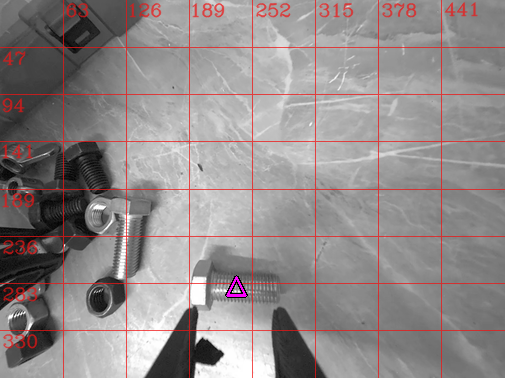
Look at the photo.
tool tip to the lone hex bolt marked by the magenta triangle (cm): 3.4
